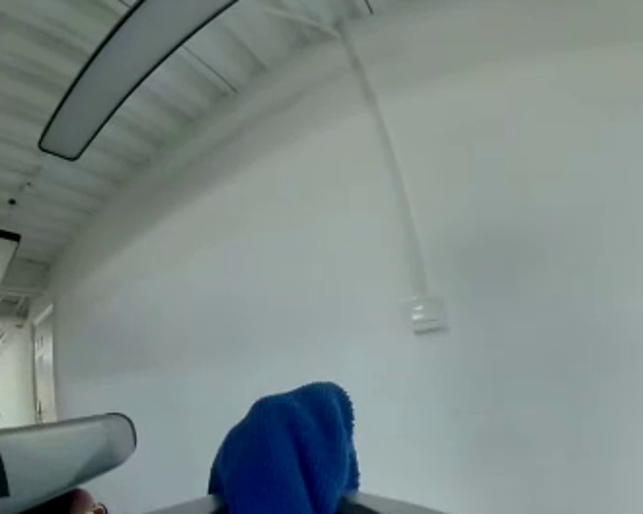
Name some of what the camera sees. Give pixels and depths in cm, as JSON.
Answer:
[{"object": "cloth", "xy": [289, 462], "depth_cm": 7.3}]

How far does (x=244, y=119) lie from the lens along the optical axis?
4.302 feet

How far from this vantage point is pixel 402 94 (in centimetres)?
97.5

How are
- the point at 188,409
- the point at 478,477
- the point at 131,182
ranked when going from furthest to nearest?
the point at 131,182
the point at 188,409
the point at 478,477

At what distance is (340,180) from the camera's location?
0.98 metres

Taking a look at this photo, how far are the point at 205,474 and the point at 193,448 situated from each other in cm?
11.8

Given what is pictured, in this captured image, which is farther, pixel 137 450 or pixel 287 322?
pixel 137 450

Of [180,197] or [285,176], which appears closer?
[285,176]

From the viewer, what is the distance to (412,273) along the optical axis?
2.609 ft

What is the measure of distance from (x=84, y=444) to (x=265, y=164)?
1171mm

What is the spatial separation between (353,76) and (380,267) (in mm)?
752

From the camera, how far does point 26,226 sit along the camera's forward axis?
1.81 m

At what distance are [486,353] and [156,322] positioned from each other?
52.41 inches

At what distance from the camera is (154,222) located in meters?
1.45

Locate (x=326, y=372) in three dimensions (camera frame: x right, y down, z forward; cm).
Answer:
(1.9, 33.6, 81.5)

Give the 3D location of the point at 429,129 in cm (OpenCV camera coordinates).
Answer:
(32.5, -39.6, 89.5)

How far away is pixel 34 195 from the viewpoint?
1.58m

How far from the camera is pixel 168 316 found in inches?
47.60
